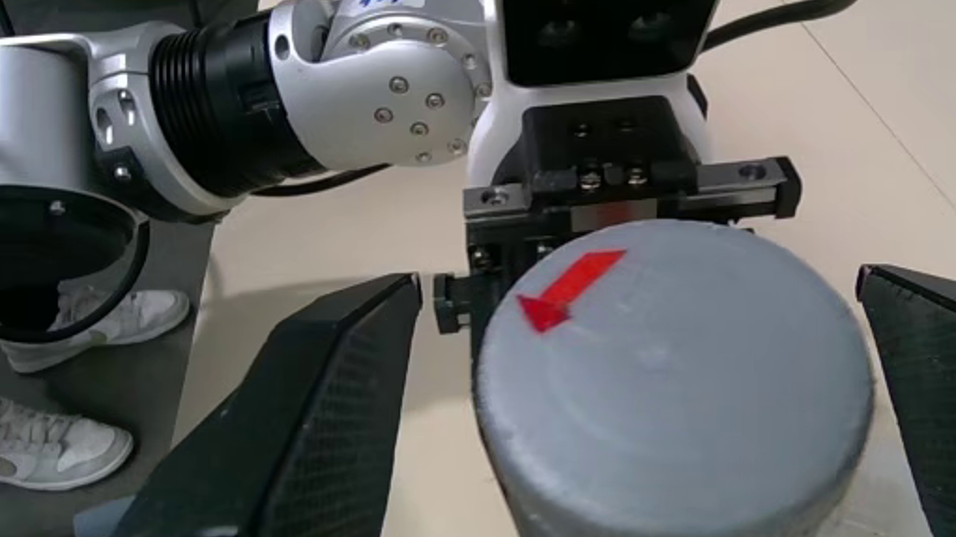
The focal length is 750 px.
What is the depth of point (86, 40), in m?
0.240
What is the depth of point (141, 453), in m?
1.000
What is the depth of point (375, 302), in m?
0.083
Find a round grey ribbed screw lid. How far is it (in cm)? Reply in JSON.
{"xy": [678, 427], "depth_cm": 7.4}
